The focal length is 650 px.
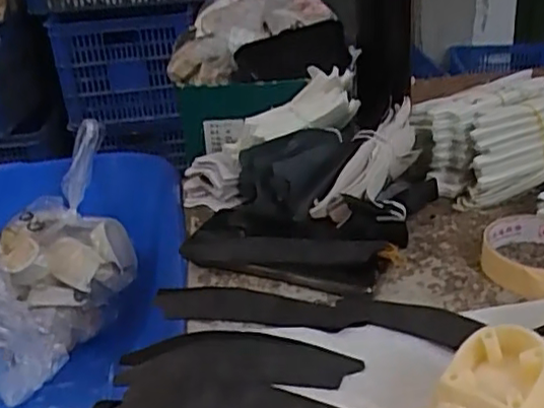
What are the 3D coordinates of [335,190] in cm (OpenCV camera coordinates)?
(5.4, -1.2, 55.6)

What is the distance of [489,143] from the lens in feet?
1.938

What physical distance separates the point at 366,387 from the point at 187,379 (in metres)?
0.110

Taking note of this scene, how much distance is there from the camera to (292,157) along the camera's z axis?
56.9 cm

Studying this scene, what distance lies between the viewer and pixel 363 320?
445 mm

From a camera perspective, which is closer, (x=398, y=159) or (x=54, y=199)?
(x=398, y=159)

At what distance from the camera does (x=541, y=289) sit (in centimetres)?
45.9

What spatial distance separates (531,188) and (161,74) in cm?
129.6

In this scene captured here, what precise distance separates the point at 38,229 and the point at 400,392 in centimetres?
56.8

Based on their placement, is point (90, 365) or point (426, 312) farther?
point (90, 365)

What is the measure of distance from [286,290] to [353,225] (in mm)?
92

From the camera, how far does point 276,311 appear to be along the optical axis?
0.464 m

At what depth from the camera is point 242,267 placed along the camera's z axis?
1.660 ft

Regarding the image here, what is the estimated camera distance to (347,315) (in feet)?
1.482

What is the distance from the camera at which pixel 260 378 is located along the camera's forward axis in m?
0.397

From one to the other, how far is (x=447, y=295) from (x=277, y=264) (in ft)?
0.421

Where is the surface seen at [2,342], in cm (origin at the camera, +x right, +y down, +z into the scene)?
(-29.7, 15.3, 73.9)

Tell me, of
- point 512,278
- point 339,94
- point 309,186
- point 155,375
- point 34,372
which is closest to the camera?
point 155,375

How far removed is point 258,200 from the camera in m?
0.587

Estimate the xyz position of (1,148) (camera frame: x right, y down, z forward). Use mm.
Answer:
(-730, -150, 1808)

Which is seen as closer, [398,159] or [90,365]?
[398,159]

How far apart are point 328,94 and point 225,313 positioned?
0.825 ft

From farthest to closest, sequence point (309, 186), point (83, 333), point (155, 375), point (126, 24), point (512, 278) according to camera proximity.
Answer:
point (126, 24) > point (83, 333) > point (309, 186) > point (512, 278) > point (155, 375)
